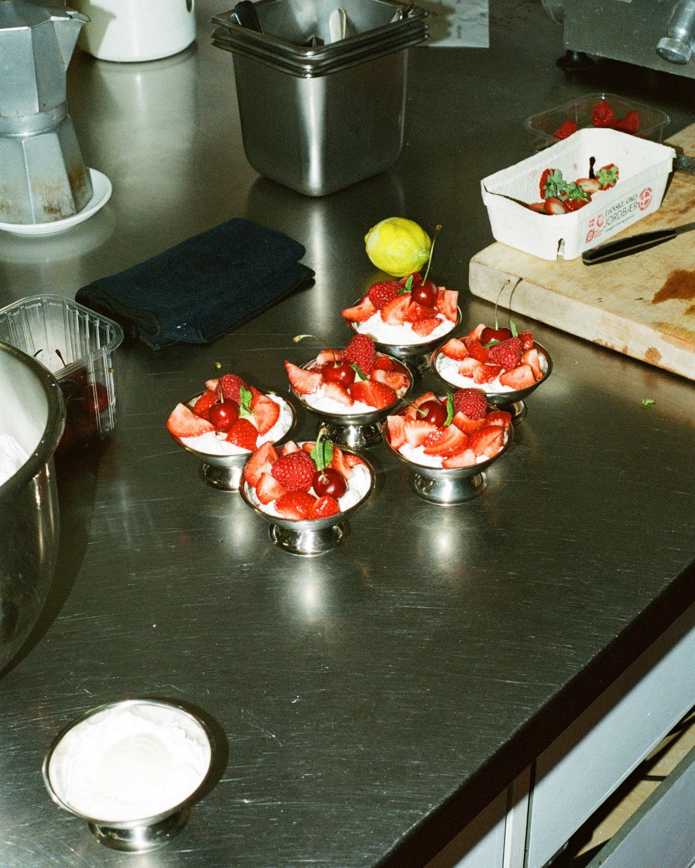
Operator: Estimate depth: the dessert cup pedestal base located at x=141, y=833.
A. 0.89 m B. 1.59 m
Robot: A
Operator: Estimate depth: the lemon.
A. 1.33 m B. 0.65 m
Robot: A
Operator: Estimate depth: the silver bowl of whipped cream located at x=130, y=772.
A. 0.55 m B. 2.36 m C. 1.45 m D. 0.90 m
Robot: D
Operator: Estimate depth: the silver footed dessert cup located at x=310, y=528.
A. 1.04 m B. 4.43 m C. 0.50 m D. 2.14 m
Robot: A
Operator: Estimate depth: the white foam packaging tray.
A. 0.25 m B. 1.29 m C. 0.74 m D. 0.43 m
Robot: B
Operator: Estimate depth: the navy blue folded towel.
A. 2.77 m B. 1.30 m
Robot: B
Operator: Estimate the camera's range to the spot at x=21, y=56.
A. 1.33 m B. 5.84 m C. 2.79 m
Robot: A
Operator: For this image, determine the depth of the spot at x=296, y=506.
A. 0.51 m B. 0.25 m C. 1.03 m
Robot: C
